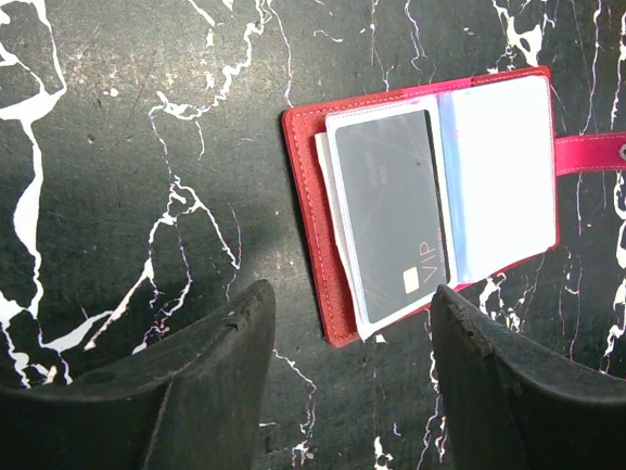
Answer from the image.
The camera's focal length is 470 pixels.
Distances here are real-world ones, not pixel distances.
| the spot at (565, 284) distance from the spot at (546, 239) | 5 cm. |
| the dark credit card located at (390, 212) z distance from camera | 20 cm. |
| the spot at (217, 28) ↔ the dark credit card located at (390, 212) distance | 10 cm. |
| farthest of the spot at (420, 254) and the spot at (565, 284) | The spot at (565, 284). |
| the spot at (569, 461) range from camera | 5 cm. |
